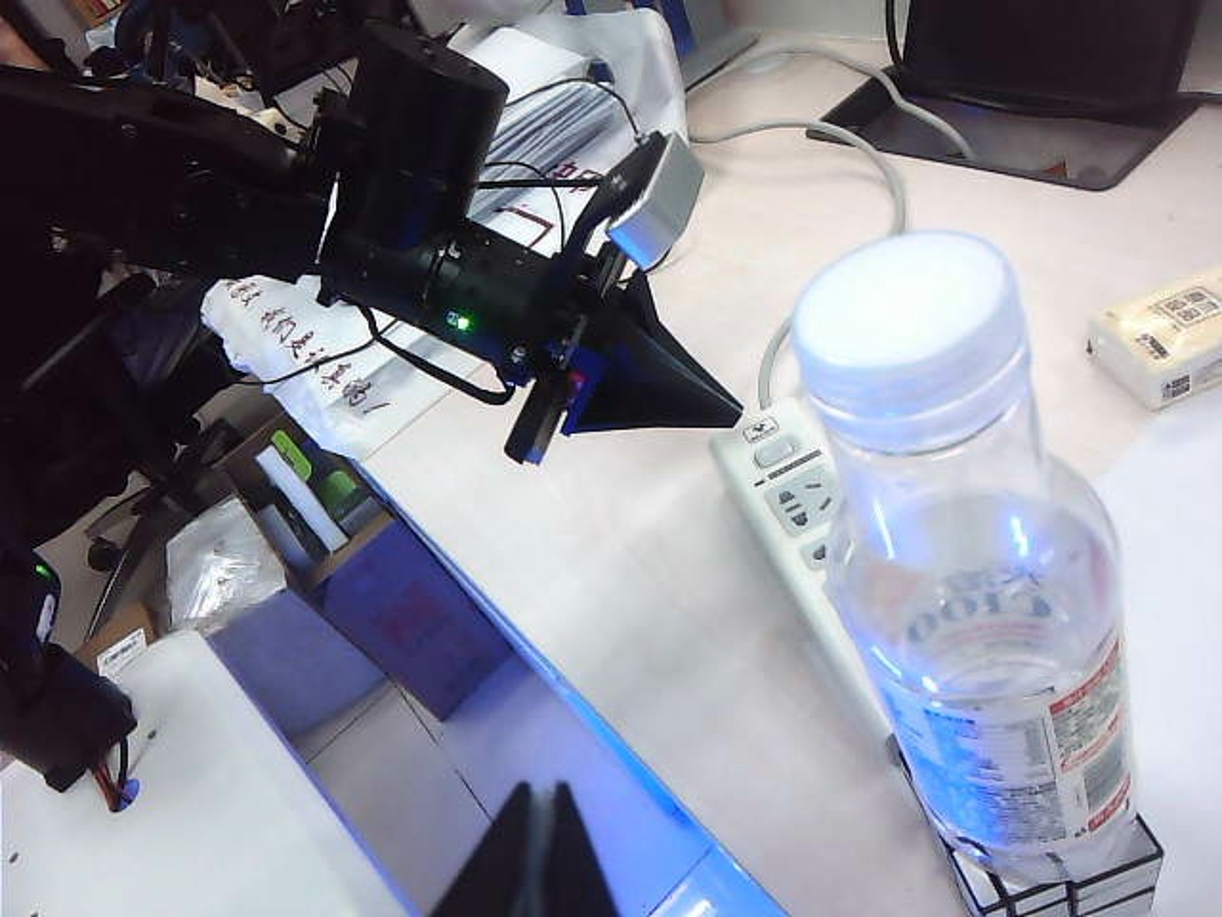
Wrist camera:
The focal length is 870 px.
What's the actual width across the bottle, in centimeters?
Answer:
Approx. 6.1 cm
